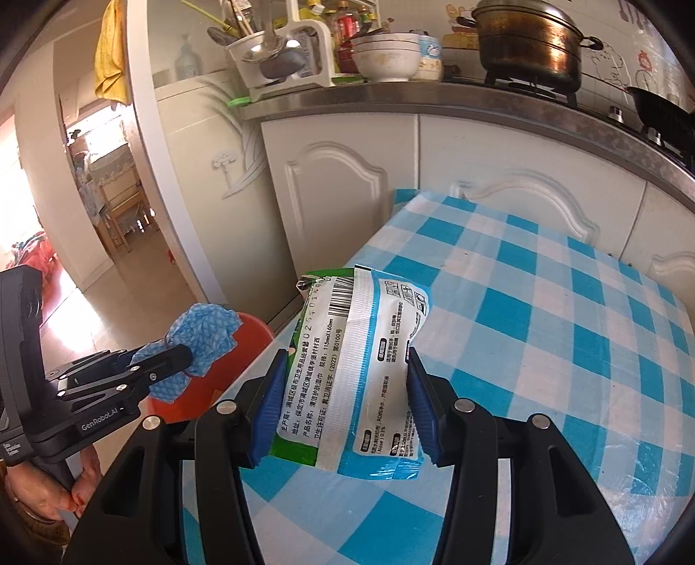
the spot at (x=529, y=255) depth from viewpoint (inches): 11.7
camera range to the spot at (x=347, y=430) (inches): 3.7
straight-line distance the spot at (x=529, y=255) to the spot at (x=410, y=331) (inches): 11.3
